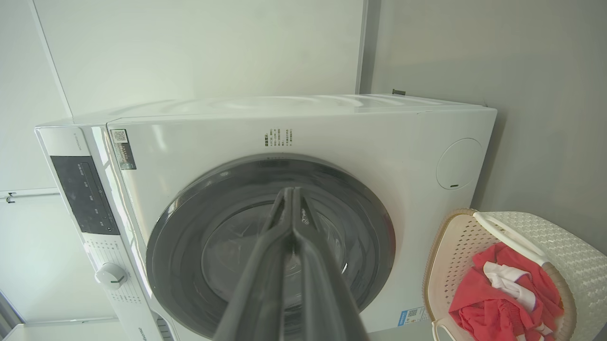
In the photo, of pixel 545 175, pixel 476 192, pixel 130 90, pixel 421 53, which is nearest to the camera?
pixel 545 175

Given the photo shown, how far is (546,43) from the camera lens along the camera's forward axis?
375mm

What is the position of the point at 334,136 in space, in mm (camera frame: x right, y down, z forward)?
(53, -94, 414)

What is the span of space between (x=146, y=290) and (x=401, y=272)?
60.4cm

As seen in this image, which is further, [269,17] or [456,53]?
[269,17]

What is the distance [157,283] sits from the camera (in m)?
0.440

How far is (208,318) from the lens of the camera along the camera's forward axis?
1.663 feet

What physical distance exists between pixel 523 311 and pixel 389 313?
32.2 cm

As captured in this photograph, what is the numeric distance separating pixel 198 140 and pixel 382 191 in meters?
0.351

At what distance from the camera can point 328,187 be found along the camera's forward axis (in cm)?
42.4

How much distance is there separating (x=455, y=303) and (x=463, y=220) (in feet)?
0.591

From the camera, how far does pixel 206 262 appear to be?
474 millimetres

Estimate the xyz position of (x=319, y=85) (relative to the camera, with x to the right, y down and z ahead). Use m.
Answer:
(0.062, -0.436, 0.972)

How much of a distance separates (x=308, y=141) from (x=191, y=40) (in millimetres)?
773

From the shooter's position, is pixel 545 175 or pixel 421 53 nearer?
pixel 545 175

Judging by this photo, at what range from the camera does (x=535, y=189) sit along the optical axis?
0.415 meters

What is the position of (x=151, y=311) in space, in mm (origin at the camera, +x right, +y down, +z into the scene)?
(-377, 299, 561)

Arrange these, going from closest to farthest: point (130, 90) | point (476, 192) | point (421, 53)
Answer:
1. point (476, 192)
2. point (421, 53)
3. point (130, 90)

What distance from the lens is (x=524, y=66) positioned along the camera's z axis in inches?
16.45

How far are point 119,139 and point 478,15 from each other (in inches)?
30.14

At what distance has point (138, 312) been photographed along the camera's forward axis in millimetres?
561

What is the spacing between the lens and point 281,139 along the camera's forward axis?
40.3cm

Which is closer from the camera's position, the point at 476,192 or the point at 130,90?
the point at 476,192
